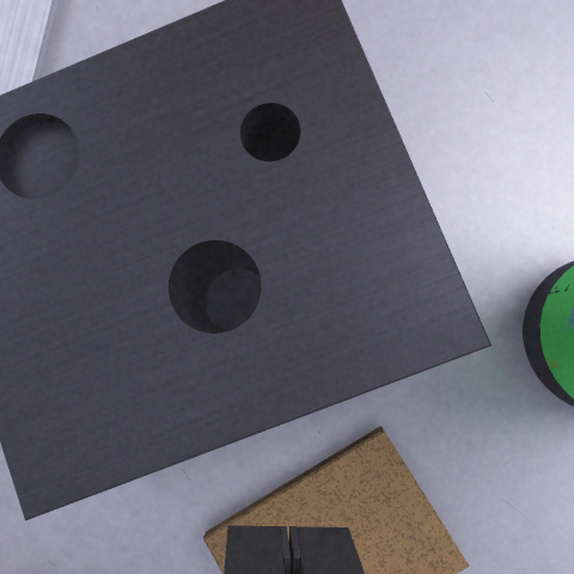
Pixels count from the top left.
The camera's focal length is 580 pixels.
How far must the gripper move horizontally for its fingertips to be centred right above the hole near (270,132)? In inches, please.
4.2
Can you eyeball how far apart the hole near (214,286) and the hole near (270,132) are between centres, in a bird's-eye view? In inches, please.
1.7
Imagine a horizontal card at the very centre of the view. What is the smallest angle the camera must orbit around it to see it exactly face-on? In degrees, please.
5
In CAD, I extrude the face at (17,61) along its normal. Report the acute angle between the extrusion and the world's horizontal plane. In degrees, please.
90
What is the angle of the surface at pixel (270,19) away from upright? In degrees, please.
90
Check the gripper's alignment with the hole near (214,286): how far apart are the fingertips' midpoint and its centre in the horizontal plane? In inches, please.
2.7
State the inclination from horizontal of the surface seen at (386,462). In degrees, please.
0
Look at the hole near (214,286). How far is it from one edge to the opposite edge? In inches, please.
1.0
